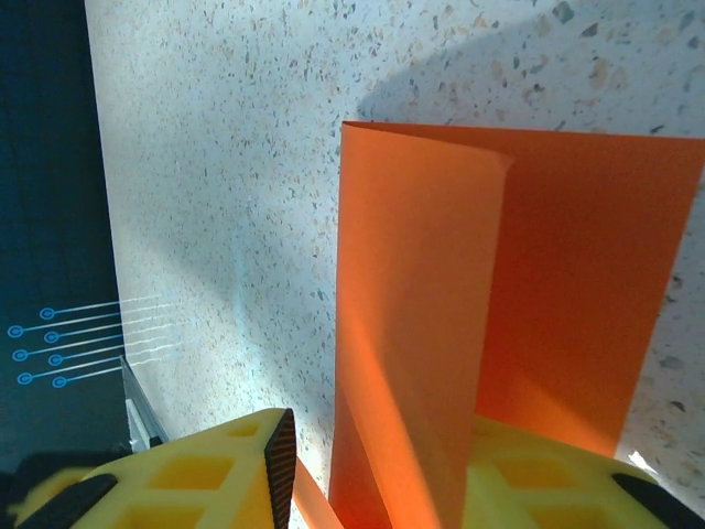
Query: is the orange sheet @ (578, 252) left of the jaws
(yes/no)
Result: No
